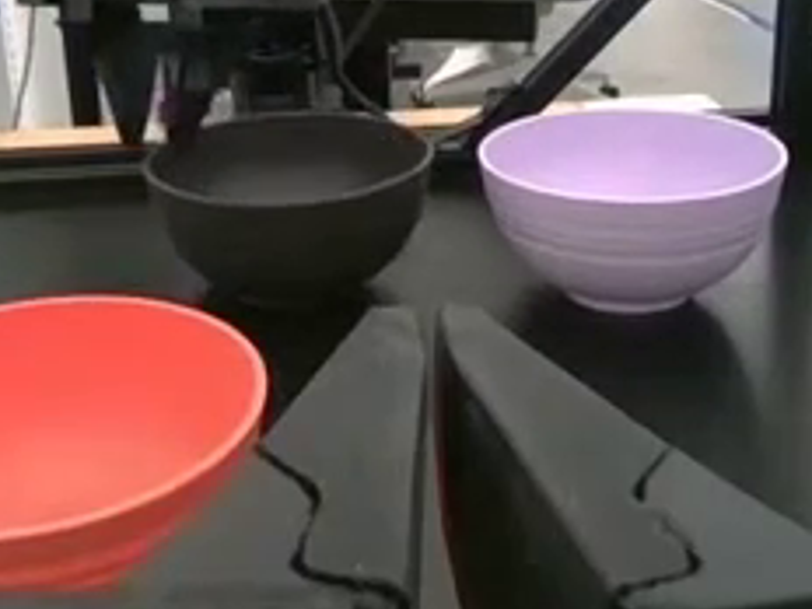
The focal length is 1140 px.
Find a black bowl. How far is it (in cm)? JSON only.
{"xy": [302, 215], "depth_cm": 54.0}
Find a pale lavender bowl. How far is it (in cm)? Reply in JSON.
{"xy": [638, 246], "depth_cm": 52.0}
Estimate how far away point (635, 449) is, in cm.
7.5
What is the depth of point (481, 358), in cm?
9.2
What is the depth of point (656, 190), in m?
0.621
